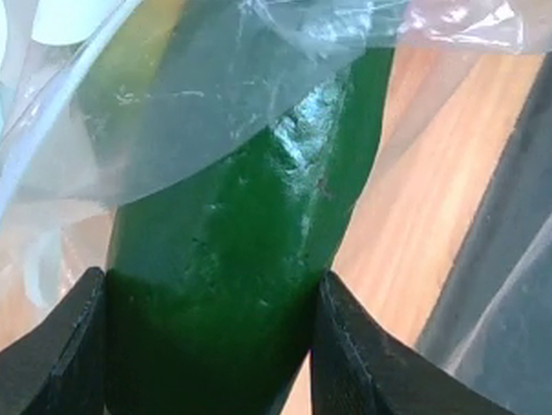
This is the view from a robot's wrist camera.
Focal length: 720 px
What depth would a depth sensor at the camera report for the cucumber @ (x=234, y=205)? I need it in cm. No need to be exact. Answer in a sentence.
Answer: The camera's distance to the cucumber @ (x=234, y=205) comes out to 12 centimeters.
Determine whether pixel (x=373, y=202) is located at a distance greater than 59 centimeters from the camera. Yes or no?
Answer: no
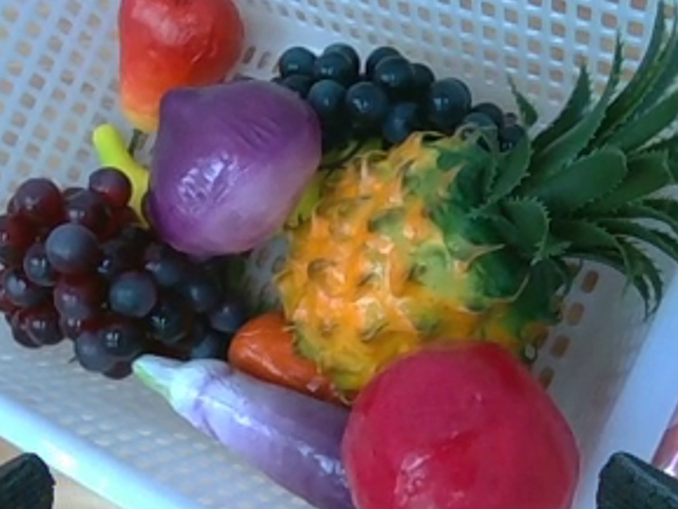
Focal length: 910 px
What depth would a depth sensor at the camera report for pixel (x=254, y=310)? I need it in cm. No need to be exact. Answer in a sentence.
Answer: The camera's distance to pixel (x=254, y=310) comes out to 43 centimeters.
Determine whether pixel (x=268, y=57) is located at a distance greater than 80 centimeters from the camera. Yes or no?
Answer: no
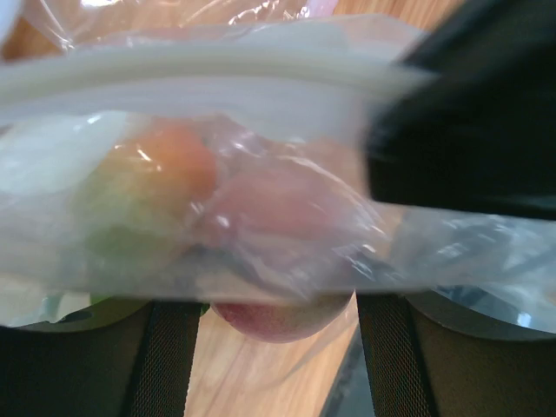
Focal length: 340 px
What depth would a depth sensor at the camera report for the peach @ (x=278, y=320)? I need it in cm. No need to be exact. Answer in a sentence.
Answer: The camera's distance to the peach @ (x=278, y=320) comes out to 12 centimeters.
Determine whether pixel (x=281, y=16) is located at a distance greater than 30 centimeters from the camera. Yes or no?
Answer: no
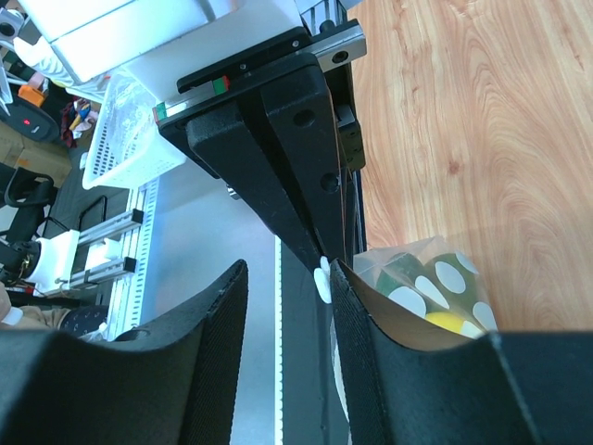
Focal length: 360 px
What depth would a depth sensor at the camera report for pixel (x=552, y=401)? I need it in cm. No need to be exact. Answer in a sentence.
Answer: The camera's distance to pixel (x=552, y=401) comes out to 3 centimeters.
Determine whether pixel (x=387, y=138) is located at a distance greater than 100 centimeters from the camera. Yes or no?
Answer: no
